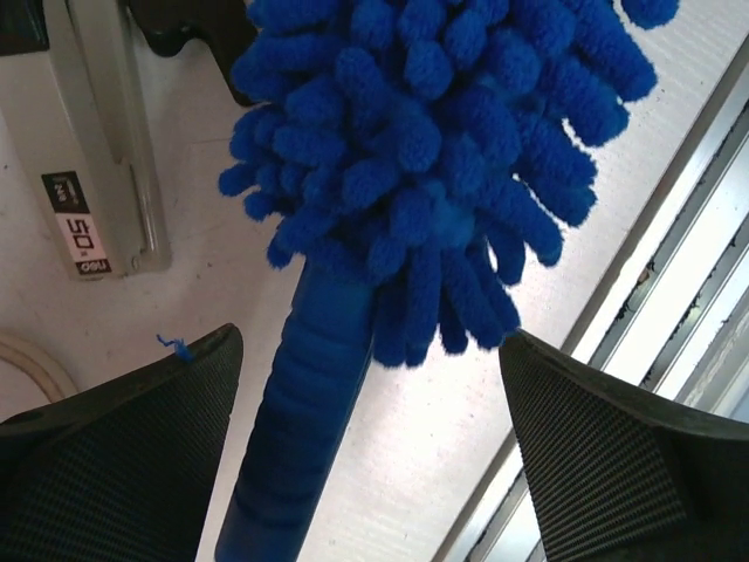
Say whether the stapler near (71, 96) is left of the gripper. yes
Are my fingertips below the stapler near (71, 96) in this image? Yes.
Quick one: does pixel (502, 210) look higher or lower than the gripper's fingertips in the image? Pixel (502, 210) is higher in the image.
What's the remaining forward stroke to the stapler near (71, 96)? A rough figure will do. I'd say 7 cm.
